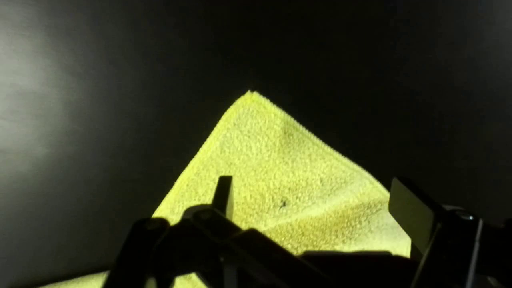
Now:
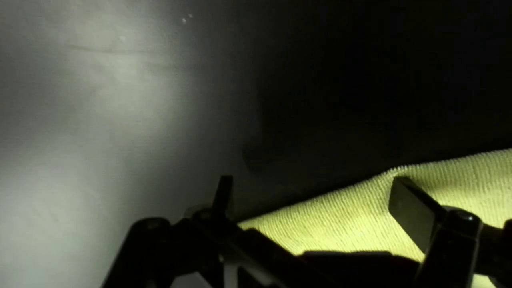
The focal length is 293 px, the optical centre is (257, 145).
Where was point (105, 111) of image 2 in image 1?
out of view
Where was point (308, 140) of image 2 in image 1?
[67, 233]
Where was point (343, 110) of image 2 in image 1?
[89, 217]
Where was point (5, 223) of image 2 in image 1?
out of view
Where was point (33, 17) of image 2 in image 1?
out of view
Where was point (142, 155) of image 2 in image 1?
out of view
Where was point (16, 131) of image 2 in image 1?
out of view
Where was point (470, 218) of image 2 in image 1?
on the gripper
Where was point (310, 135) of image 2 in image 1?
[68, 230]
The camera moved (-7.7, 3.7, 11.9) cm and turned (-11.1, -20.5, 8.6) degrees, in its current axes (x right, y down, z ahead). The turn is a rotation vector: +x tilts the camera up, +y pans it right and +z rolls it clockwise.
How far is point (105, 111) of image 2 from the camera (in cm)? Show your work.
In image 1: out of view, so can't triangulate
Depth ~ 16.1 cm
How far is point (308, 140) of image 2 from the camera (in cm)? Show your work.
In image 1: (67, 233)
Lens distortion: small
Corrected for the turn = (67, 233) rotated by (11.1, 20.5, -8.6) degrees = (205, 181)
Shift in x = 205 - 308 = -103 px
Pixels from centre = 205 - 257 = -52 px
Depth = (focal length * move right - pixels from centre * move ahead) / shift = (293 * (-7.7) - (-52) * 11.9) / (-103) = (-2256.1 - (-618.8)) / (-103) = -1637.3 / (-103) = 15.9 cm
